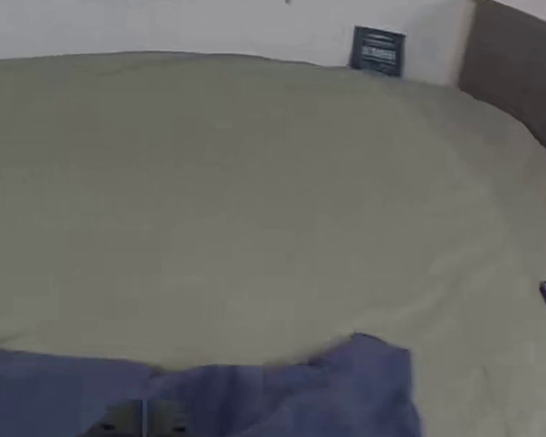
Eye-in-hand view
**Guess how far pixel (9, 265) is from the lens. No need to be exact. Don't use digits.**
Three hundred forty-four millimetres

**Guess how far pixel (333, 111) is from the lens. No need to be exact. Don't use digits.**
Eight hundred three millimetres

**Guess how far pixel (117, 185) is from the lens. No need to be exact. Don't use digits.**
Four hundred eighty-five millimetres

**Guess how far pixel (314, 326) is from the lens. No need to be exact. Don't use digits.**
Three hundred seventy-three millimetres

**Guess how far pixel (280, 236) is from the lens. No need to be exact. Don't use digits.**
Four hundred sixty-six millimetres

